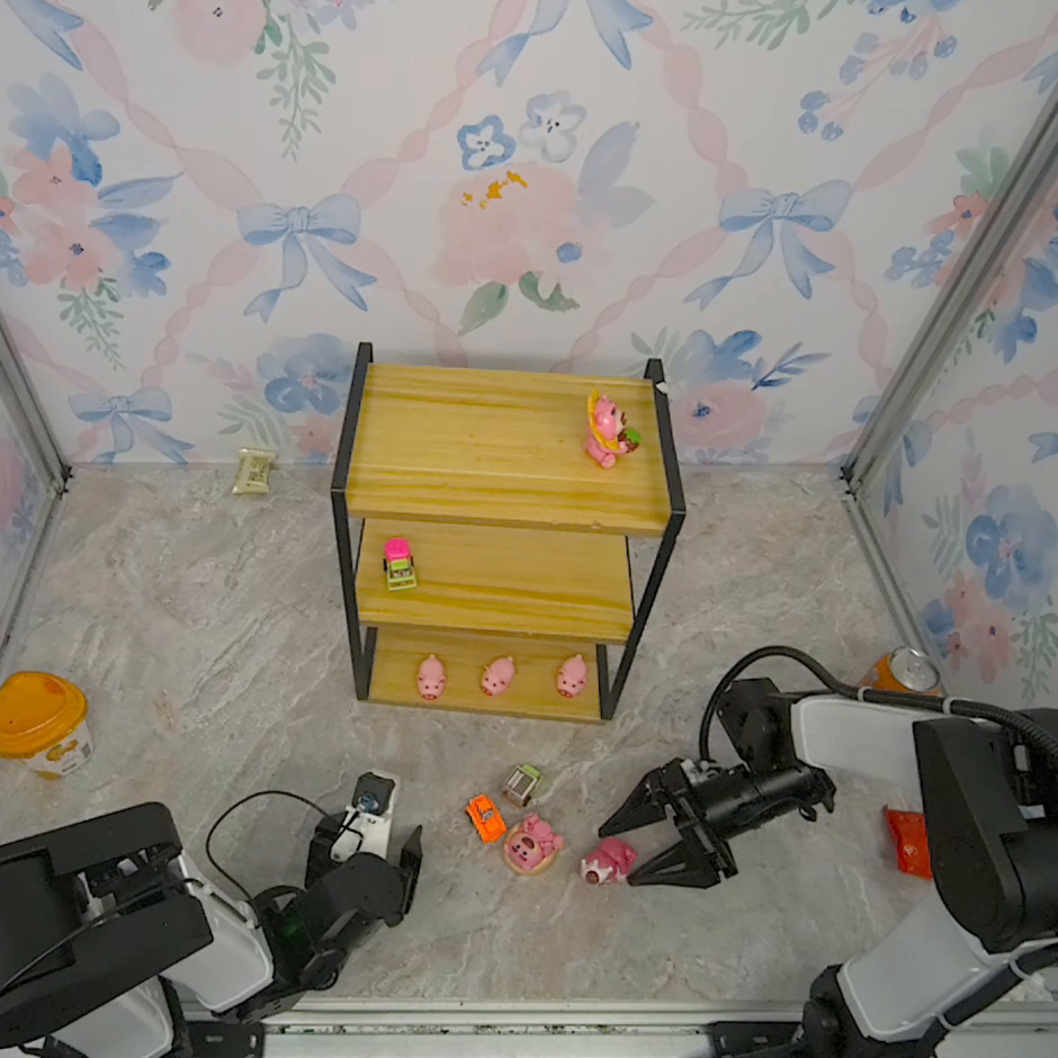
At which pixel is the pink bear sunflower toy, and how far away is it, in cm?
(609, 437), 72.4 cm
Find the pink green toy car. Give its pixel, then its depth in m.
(400, 563), 0.860 m
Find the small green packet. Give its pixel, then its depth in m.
(253, 477), 1.200 m
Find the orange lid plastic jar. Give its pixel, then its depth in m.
(38, 719), 0.851 m
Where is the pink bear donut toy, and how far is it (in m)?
(530, 846), 0.855 m
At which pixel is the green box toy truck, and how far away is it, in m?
(526, 778), 0.899 m
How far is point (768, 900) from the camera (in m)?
0.85
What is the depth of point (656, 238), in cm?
98.2
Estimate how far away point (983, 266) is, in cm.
96.9
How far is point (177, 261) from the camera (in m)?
1.01
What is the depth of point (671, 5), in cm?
80.4
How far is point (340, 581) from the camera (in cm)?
79.9
